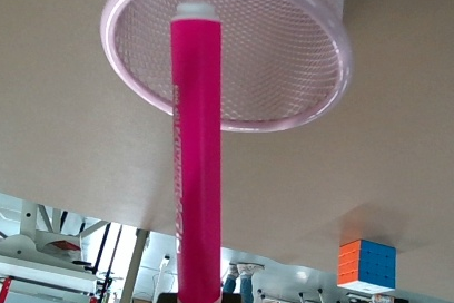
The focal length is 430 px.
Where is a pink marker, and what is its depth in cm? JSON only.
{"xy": [197, 173], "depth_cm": 12.1}
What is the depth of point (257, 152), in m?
0.416
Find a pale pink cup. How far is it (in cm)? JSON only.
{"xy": [239, 17], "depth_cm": 18.6}
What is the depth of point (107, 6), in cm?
13.4
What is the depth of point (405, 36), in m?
0.252
